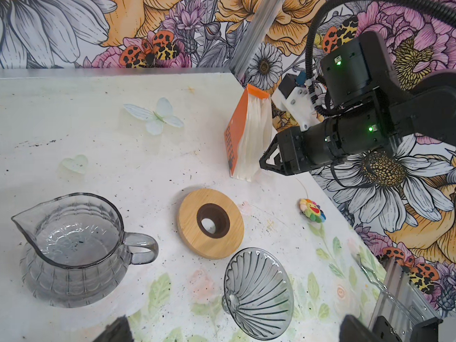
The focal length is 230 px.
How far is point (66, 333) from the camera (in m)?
0.262
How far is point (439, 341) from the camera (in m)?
0.353
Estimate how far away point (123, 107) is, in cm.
45.5
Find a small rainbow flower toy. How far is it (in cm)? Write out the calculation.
Position in the image: (309, 207)
Edges: (301, 199), (323, 221)
Span in pixels = √((323 - 301)² + (221 - 199)²) = 31 px
Physical span ≈ 7.1 cm
Depth = focal length × physical span / span in pixels = 230 × 7.1 / 31 = 52.7 cm
